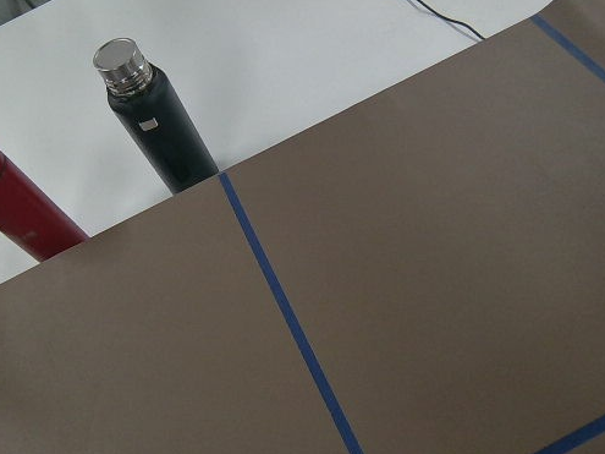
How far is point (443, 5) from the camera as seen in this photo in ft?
2.82

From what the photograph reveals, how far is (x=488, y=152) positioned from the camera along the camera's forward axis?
1.890ft

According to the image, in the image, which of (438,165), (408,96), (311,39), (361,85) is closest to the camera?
(438,165)

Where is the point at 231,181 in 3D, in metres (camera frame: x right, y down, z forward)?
(-0.078, -0.050, 0.629)

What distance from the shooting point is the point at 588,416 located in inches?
16.89

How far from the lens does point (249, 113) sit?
32.55 inches

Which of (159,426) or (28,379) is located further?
(28,379)

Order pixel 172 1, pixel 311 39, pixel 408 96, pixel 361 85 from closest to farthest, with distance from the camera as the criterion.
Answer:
pixel 408 96, pixel 361 85, pixel 311 39, pixel 172 1

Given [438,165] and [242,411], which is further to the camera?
[438,165]

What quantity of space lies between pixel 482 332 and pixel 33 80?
86.2cm

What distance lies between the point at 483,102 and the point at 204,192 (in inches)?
12.43

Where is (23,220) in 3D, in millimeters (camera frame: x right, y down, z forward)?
(-302, -7, 616)

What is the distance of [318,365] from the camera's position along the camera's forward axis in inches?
19.57

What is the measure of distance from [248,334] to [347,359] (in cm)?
9.7

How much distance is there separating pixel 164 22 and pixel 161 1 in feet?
0.20

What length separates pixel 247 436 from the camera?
47.7cm

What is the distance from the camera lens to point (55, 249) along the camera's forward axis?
66.0 centimetres

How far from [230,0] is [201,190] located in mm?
486

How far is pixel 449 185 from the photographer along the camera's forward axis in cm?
56.5

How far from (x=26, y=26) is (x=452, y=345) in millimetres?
996

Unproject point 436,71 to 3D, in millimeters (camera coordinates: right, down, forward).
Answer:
(151, -175, 647)

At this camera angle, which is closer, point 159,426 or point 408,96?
point 159,426

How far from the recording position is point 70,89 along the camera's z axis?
0.94 m
